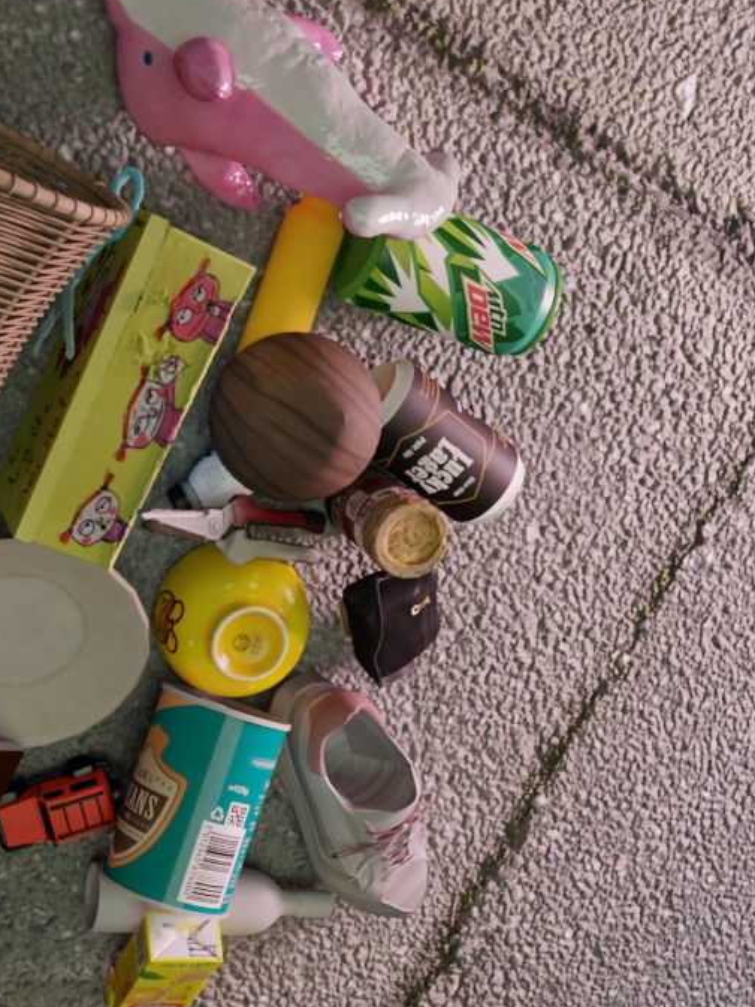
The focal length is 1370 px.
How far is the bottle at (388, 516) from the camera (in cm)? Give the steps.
Edge pixels: (349, 485), (436, 567)
Actual span ≈ 8.5 cm
Apparent span = sqrt((436 - 349)^2 + (567 - 485)^2) = 120 px
Distance = focal length * actual span / apparent span = 1370 * 8.5 / 120 = 97.0 cm
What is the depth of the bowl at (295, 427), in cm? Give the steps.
Edge pixels: (208, 421), (383, 422)
Actual span ≈ 11.8 cm
Apparent span = sqrt((383 - 208)^2 + (422 - 421)^2) = 175 px
Distance = focal length * actual span / apparent span = 1370 * 11.8 / 175 = 92.4 cm
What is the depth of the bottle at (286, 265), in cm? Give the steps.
Edge pixels: (303, 196), (251, 343)
Actual span ≈ 10.7 cm
Apparent span = sqrt((303 - 251)^2 + (343 - 196)^2) = 156 px
Distance = focal length * actual span / apparent span = 1370 * 10.7 / 156 = 94.0 cm
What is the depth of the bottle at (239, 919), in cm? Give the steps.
Edge pixels: (83, 894), (334, 908)
Actual span ≈ 19.7 cm
Apparent span = sqrt((334 - 83)^2 + (908 - 894)^2) = 251 px
Distance = focal length * actual span / apparent span = 1370 * 19.7 / 251 = 107.5 cm
